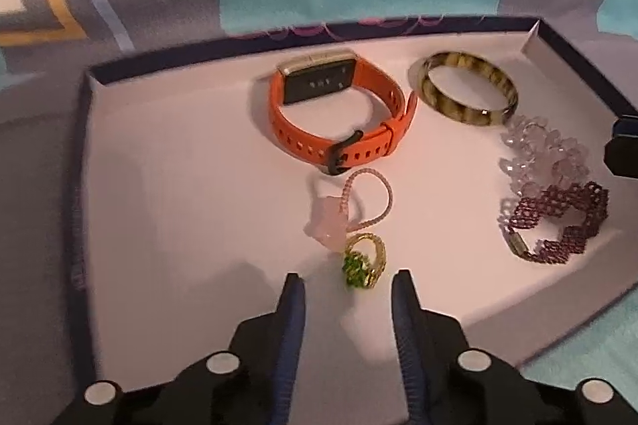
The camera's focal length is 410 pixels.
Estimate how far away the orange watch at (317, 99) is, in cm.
19.3
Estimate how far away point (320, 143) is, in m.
0.17
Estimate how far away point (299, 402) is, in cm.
12.0
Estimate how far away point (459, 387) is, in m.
0.07
